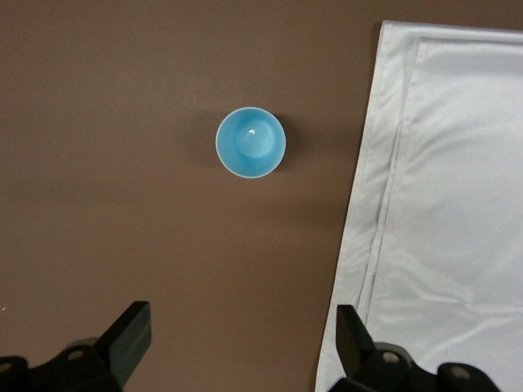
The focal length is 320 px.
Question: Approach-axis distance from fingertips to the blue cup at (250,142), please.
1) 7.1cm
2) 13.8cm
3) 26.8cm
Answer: 3)

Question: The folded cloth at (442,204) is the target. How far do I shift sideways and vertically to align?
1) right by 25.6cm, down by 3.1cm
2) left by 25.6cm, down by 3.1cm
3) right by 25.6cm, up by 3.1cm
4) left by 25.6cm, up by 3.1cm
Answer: 3)

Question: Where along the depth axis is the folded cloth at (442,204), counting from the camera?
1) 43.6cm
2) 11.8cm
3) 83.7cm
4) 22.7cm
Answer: 1)

